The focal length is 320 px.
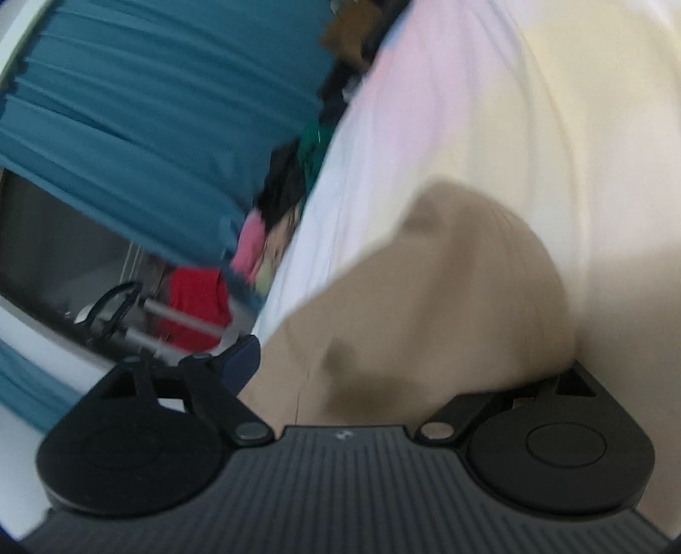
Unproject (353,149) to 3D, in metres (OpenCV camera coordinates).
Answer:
(0.008, -0.115, 0.298)

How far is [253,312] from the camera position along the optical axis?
1307mm

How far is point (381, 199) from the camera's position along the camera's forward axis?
0.21 m

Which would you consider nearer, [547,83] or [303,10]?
[547,83]

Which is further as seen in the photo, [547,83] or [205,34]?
[205,34]

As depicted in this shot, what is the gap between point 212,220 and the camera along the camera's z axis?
1333 millimetres

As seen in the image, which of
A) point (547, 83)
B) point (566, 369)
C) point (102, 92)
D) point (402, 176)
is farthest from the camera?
point (102, 92)

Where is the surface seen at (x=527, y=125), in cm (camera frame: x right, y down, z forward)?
(7.5, -5.8, 10.6)

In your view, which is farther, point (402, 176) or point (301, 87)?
point (301, 87)

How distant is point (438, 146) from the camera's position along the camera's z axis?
166 millimetres

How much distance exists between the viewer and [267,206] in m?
1.15

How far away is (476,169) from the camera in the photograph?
0.13 metres

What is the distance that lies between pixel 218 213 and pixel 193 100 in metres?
0.57

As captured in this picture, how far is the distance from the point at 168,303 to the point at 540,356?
127.0 centimetres

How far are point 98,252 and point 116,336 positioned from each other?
92.0cm

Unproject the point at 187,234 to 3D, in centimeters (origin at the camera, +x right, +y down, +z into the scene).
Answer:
(-71.8, -14.3, 129.9)

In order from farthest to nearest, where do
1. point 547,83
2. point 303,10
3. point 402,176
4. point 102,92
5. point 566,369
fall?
point 303,10 > point 102,92 > point 402,176 > point 547,83 > point 566,369

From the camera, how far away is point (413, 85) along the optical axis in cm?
22.6

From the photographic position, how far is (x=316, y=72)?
1.35 metres

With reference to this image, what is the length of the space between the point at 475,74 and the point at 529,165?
89 millimetres

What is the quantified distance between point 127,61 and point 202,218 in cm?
95.3

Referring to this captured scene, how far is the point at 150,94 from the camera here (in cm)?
112.8

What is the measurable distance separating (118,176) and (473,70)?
5.039 feet
